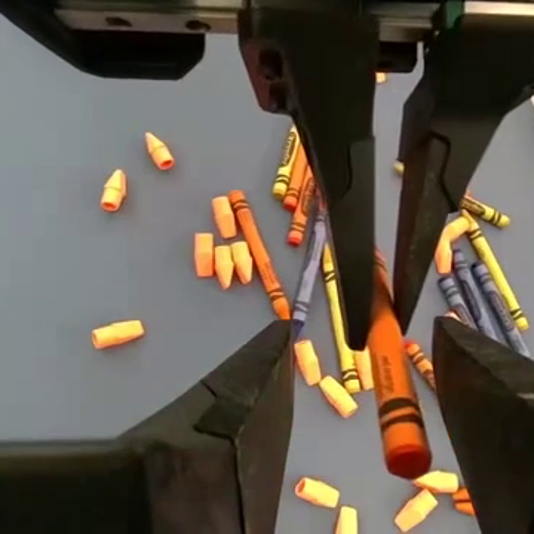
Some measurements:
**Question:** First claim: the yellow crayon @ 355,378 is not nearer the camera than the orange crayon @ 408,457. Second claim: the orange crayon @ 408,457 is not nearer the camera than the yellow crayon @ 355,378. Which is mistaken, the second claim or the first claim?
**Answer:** the second claim

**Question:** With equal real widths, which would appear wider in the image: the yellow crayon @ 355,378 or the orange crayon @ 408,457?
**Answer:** the orange crayon

